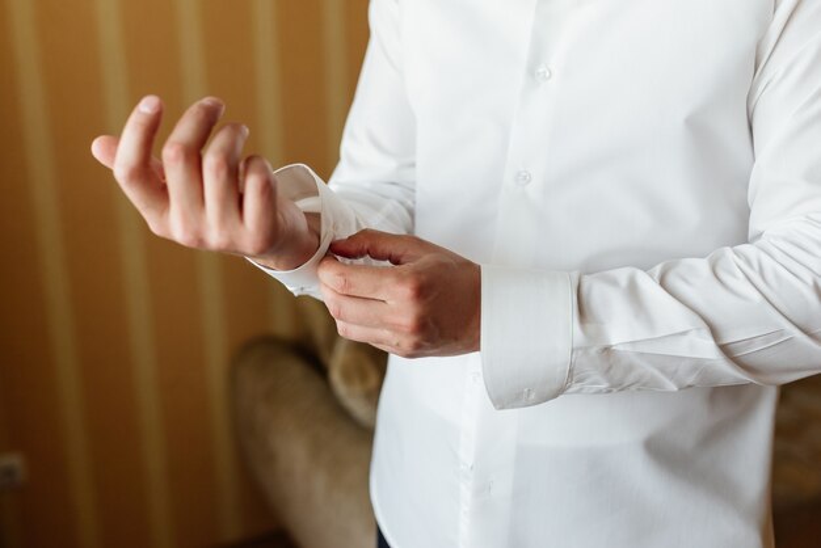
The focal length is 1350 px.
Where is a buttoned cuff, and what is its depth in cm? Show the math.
Pixel: (525, 334)
Endpoints: (525, 405), (526, 270)
Size in pixels = √((526 - 525)² + (405 - 270)²) = 135 px
Physical size ≈ 10.5 cm
Depth = focal length · physical size / size in pixels = 1350 · 10.5 / 135 = 105.0 cm
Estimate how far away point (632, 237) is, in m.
1.163
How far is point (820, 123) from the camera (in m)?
1.038
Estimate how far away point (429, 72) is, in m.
1.248
